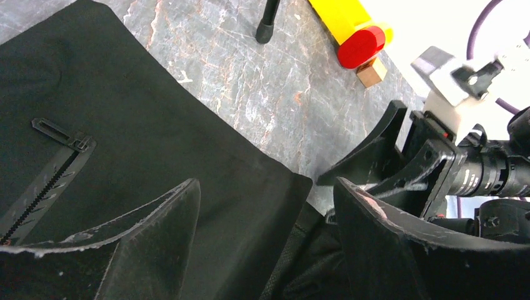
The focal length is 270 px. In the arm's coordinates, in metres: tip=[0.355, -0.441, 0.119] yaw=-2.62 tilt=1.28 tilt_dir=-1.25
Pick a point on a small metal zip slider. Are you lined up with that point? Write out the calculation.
Small metal zip slider: at (76, 140)
Where the gripper would land if it went straight down: (202, 205)
Gap right in the picture ~ -0.095 m
Gap up in the picture ~ 0.035 m
Picture right, in the arm's axes = (cos(yaw), sin(yaw)) = (cos(-2.62), sin(-2.62)) = (-0.867, -0.498)
Picture up, in the arm's axes = (-sin(yaw), cos(yaw)) = (0.498, -0.867)
Move = gap right * picture right + gap up * picture up = -0.095 * (-0.867, -0.498) + 0.035 * (0.498, -0.867) = (0.100, 0.017) m
Target = tip + move = (0.355, -0.441) + (0.100, 0.017) = (0.455, -0.424) m
Distance to move = sqrt(0.100**2 + 0.017**2) = 0.101 m
Lined up (within 0.02 m)? 0.101 >= 0.02, so no
